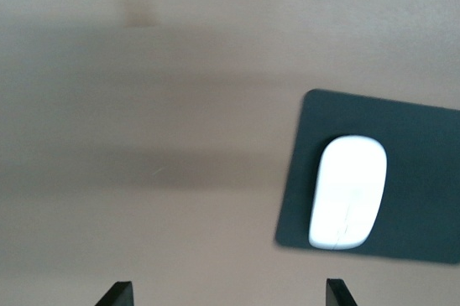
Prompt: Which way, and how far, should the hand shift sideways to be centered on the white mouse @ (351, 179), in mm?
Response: I'd say 96 mm right.

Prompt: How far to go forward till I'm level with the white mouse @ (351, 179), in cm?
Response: 11.9 cm or so.

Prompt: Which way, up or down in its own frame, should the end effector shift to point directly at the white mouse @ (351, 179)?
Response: It's up in the gripper's frame.

